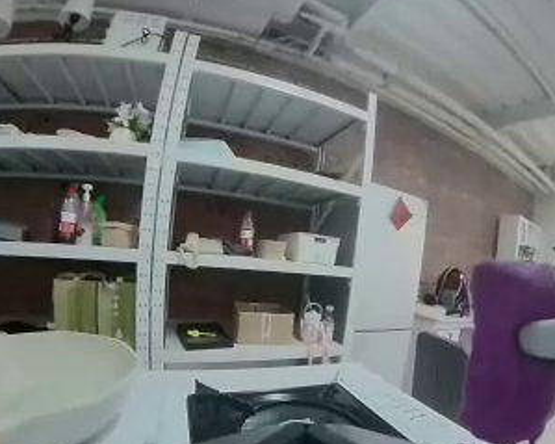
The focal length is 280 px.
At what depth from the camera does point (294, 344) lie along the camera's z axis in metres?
1.323

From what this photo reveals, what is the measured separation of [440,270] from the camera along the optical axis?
255.8cm

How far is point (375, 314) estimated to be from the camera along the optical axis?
1513 mm

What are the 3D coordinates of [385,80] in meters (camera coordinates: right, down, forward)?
(0.812, -1.136, 2.096)

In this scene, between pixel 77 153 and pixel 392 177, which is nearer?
pixel 77 153

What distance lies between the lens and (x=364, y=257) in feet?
4.940

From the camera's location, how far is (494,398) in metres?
0.151

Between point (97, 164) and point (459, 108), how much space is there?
268.1cm

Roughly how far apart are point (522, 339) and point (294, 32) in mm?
2392

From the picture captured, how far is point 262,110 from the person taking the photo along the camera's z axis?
163.1 centimetres

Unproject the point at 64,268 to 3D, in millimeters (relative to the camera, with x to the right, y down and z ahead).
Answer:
(-1285, 218, 1467)

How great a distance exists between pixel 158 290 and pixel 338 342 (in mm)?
969

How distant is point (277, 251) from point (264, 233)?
63.2cm

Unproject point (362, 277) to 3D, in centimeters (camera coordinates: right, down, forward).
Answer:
(47.7, 30.0, 149.7)

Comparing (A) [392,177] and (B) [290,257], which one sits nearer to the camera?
(B) [290,257]

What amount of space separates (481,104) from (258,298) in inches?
119.32

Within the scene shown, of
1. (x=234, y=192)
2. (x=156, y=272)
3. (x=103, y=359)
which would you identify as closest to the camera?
(x=103, y=359)

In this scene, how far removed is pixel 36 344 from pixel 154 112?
4.925 ft

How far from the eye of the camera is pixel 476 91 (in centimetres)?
243.6

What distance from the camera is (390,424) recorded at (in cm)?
24.6

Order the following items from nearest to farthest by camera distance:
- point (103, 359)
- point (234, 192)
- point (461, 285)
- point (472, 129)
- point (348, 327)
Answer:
point (103, 359), point (348, 327), point (234, 192), point (461, 285), point (472, 129)

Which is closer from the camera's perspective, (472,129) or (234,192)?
(234,192)

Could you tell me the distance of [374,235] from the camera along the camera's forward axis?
153.2 centimetres
